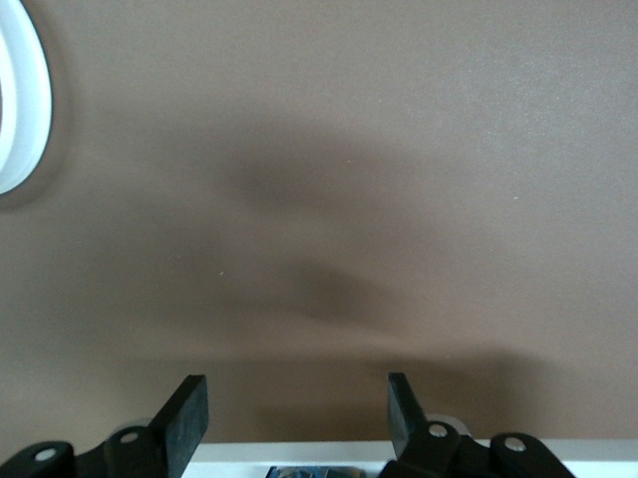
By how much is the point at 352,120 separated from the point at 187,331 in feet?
0.569

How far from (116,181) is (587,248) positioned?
272 mm

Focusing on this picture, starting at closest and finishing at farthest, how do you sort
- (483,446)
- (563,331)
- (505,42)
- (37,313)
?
1. (483,446)
2. (505,42)
3. (563,331)
4. (37,313)

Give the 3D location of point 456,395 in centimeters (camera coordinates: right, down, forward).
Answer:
(8.3, 9.4, 23.7)

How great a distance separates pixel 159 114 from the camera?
0.221 m

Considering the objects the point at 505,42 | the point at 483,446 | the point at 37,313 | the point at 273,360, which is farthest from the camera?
the point at 37,313

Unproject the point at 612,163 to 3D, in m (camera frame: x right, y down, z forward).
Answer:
(0.142, -0.039, 0.187)

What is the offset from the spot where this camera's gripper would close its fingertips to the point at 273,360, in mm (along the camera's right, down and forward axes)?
(-22, 15, 90)

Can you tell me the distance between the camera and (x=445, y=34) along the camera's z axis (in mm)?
184

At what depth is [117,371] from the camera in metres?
0.283

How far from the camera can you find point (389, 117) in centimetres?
19.9

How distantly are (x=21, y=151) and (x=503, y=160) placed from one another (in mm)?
277

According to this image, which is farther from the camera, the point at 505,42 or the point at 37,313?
the point at 37,313

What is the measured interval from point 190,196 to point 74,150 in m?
0.081

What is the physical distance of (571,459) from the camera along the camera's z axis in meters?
0.184

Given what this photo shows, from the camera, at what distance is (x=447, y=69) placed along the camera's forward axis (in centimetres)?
18.8

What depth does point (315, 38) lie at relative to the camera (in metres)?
0.195

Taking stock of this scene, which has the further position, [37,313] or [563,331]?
[37,313]

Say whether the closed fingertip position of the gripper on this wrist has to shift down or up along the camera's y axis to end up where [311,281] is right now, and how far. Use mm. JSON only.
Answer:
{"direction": "up", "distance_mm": 39}

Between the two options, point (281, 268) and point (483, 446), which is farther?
point (281, 268)

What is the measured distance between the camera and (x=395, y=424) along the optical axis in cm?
13.4

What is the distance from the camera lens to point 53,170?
24.5 cm

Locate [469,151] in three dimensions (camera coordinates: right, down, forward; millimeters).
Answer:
(75, -47, 197)

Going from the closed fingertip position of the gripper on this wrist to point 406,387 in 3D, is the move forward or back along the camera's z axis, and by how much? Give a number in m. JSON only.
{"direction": "back", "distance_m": 0.025}

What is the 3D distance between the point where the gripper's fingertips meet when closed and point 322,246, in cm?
8.7

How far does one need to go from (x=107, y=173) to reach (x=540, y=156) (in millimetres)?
247

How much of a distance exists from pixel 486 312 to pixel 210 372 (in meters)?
0.185
